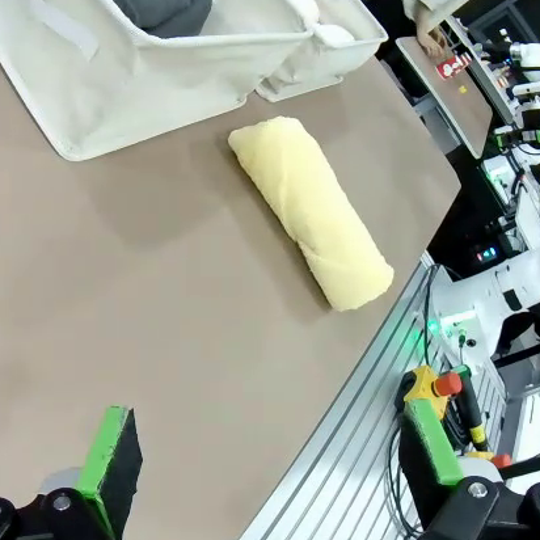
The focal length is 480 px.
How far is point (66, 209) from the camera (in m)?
0.345
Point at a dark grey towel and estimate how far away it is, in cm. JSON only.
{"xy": [168, 1], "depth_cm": 43.4}
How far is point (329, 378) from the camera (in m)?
0.470
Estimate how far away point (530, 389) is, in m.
1.118
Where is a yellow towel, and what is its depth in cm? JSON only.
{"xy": [279, 155], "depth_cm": 46.6}
